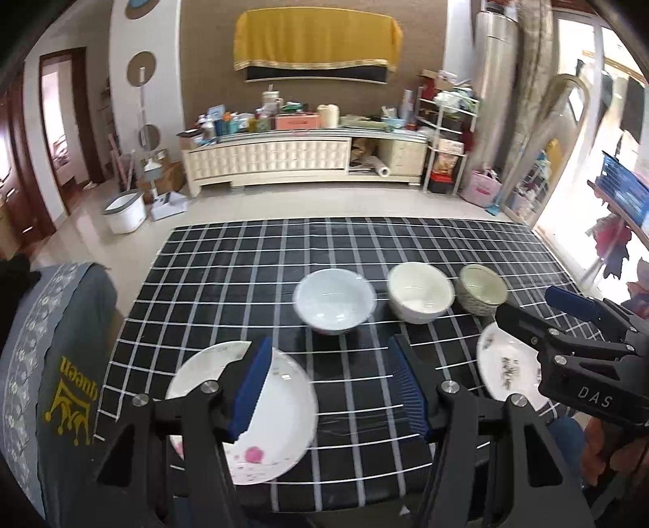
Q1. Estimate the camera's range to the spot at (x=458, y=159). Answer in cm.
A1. 159.8

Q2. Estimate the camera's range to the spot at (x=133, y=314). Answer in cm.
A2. 36.0

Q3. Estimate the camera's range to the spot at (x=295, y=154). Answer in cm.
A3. 150.7

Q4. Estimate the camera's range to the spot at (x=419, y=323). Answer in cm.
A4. 36.2

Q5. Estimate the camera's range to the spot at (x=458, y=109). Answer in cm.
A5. 129.2

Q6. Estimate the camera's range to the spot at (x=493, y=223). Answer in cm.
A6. 65.7

